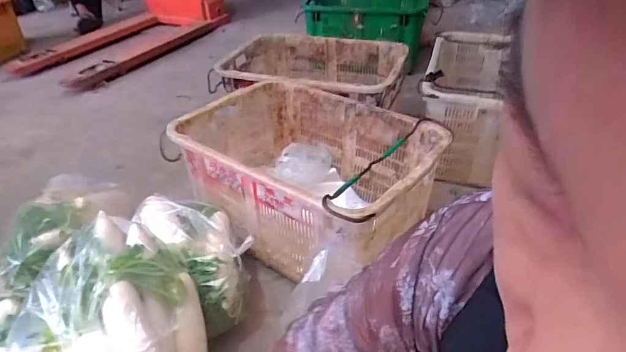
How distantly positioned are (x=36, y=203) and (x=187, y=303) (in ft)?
1.397

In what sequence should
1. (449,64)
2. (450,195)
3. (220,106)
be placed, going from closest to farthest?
(220,106) → (450,195) → (449,64)

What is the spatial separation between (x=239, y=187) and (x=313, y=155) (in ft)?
1.085

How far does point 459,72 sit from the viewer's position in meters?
1.727

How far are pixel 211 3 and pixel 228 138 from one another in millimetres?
1630

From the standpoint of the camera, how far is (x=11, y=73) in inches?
86.84

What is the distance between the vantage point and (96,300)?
29.23 inches

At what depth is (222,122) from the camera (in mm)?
1372

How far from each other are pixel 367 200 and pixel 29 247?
2.978 ft

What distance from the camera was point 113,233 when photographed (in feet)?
2.738

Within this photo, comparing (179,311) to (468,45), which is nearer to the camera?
(179,311)

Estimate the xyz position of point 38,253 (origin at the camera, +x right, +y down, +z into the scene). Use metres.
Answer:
(-0.564, 0.159, 0.880)

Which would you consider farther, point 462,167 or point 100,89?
point 100,89

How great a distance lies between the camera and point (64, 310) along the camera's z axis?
0.760 metres

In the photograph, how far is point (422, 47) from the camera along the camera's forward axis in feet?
7.371

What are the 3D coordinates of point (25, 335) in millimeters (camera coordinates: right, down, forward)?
(-524, 290, 781)

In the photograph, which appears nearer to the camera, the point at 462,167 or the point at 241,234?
the point at 241,234

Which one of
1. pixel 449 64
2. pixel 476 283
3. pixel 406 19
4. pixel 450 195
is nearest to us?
pixel 476 283

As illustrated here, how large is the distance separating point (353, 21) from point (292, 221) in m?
1.473

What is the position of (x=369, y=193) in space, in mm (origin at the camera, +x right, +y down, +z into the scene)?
(177, 55, 1351)

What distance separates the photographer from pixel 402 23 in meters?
2.033

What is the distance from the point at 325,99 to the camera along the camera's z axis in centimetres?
135.3

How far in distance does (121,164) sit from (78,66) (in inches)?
40.35
